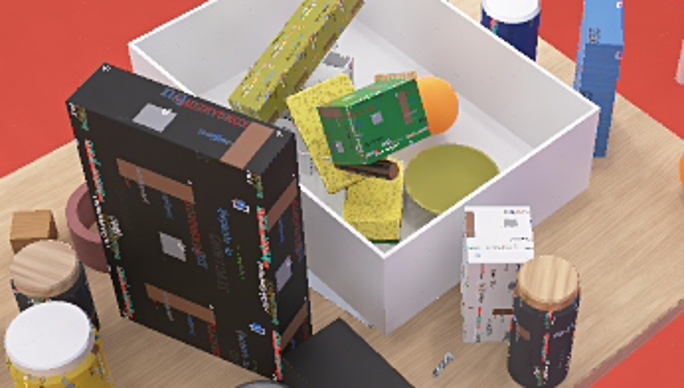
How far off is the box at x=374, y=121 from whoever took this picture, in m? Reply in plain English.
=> From where the picture was taken, the box at x=374, y=121 is about 1.32 m away.
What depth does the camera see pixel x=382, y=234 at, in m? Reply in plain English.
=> From the viewpoint of this photo, pixel x=382, y=234 is 1.40 m away.
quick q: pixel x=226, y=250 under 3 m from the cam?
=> yes
